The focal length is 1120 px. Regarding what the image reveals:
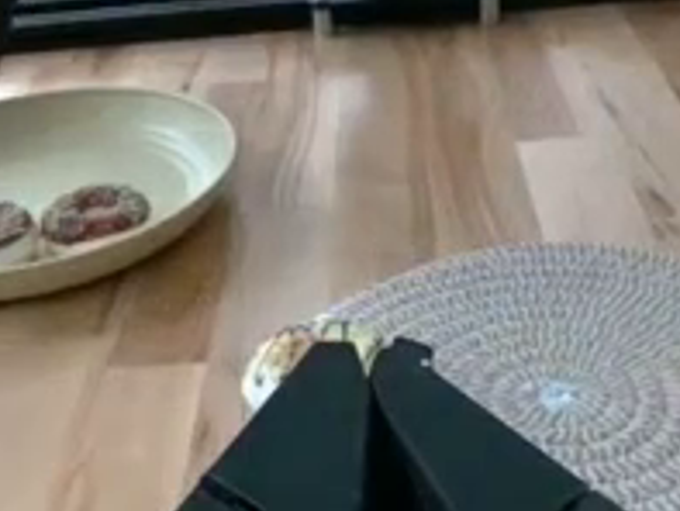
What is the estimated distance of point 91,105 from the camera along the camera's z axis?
2.001 ft

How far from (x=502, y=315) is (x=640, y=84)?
0.25 metres

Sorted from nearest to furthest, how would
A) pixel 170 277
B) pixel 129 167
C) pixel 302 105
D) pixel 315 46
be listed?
pixel 170 277 → pixel 129 167 → pixel 302 105 → pixel 315 46

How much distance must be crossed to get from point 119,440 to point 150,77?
1.192 ft

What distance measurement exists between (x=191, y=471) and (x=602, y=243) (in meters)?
0.20

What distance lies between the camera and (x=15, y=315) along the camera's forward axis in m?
0.46

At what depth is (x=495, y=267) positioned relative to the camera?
45.6cm

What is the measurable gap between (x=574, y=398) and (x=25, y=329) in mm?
220

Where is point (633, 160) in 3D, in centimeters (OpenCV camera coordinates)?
(13.9, -4.6, 54.4)

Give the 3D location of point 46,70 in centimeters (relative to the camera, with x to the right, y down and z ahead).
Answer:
(-19.8, -12.4, 73.7)

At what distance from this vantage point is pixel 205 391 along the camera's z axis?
0.41m

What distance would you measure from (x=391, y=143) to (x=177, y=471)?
0.26 metres

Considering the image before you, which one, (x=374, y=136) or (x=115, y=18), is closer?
(x=374, y=136)

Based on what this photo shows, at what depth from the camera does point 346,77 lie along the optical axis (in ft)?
2.20

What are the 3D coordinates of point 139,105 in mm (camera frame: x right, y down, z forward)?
(-110, -82, 600)

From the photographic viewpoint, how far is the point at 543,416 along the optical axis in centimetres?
37.7

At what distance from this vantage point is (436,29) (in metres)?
0.73

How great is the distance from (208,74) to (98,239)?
23.4 centimetres

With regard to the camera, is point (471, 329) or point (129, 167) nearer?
point (471, 329)

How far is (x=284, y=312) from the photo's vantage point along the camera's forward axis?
45.1 centimetres

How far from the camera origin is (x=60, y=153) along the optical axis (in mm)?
594

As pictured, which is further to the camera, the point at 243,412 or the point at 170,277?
the point at 170,277

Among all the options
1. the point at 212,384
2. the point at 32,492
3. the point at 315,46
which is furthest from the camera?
the point at 315,46
